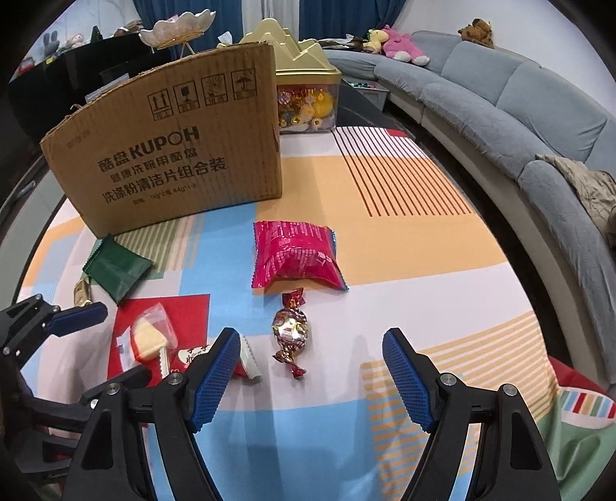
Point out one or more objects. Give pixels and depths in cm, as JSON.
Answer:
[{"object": "patchwork mat", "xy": [385, 269], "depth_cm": 18.6}, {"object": "foil twist candy", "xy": [289, 331], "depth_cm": 13.9}, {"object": "pink bag", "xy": [296, 254], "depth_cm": 15.3}]

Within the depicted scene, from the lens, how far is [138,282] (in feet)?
0.572

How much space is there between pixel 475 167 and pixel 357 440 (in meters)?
0.991

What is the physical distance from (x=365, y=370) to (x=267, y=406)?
0.067 m

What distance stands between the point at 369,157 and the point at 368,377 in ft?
0.875

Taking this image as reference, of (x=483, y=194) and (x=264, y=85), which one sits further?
(x=483, y=194)

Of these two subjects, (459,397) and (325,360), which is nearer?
(459,397)

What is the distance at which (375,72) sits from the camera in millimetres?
1255

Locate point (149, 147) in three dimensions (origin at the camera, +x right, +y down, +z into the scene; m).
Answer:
(-0.134, -0.097, 0.144)

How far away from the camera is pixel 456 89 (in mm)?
706

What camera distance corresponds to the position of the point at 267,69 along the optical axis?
0.123m

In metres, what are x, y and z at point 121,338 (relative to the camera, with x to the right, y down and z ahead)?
(-0.158, 0.060, 0.143)

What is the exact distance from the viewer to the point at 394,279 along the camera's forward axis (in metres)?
0.181

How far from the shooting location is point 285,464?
10.5 centimetres

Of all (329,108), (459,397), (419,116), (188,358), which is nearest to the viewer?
(459,397)

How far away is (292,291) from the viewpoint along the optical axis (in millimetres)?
160

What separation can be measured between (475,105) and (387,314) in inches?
38.63

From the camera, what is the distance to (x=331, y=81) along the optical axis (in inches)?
9.90
